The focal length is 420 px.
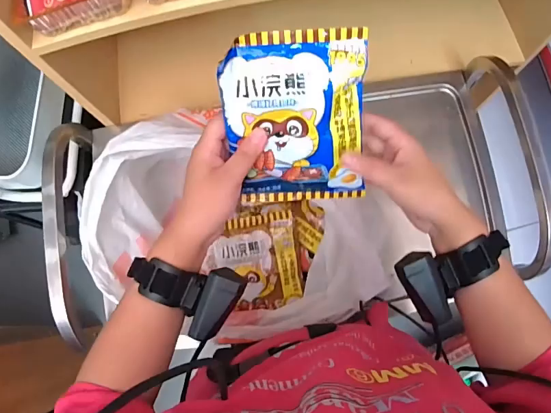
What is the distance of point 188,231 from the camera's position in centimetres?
35.4

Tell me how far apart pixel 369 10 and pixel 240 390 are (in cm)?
73.2

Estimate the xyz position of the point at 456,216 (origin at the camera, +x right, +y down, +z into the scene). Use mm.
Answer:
(159, 12, 346)

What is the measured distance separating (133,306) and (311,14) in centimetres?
66.4

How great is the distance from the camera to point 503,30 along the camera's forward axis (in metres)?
0.736

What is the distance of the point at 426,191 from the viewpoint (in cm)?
34.8

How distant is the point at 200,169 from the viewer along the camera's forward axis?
0.359 metres

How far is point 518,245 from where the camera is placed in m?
1.195

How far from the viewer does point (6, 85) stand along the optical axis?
2.502 ft

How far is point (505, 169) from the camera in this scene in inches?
47.68

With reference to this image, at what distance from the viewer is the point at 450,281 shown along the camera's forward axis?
0.355 m

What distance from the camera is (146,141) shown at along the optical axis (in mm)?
470

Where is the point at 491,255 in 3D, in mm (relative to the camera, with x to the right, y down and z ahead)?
(189, 47, 334)

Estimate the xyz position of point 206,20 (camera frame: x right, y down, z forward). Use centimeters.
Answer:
(-13.3, -36.5, 76.3)
